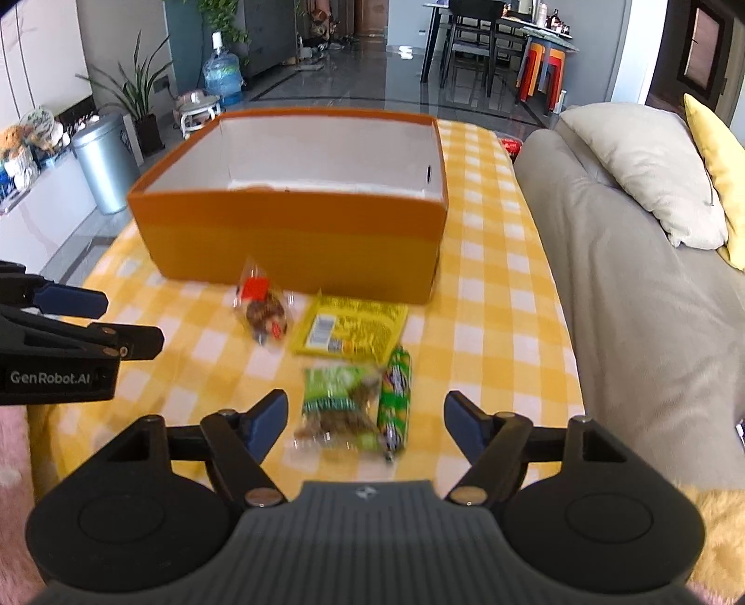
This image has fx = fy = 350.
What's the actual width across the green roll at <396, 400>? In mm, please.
23 mm

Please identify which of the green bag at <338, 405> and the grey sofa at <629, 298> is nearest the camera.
the green bag

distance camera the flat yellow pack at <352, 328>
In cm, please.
29.1 cm

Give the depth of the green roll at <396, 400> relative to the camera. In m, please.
0.246 m

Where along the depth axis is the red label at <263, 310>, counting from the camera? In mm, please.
281 mm

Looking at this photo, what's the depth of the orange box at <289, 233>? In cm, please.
27.8 cm

